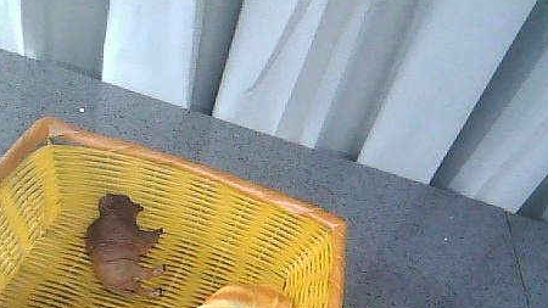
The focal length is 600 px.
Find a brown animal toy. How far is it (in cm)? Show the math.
Position in the image: (116, 242)
Endpoints: (122, 195), (128, 296)
Span in the image = √((128 - 122)² + (296 - 195)²) = 101 px
Physical span ≈ 8.7 cm
Distance from the camera = focal length · physical span / span in the image = 600 · 8.7 / 101 = 51.7 cm
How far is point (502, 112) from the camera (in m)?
0.68
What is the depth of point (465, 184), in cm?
74.9
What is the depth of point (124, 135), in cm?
64.8
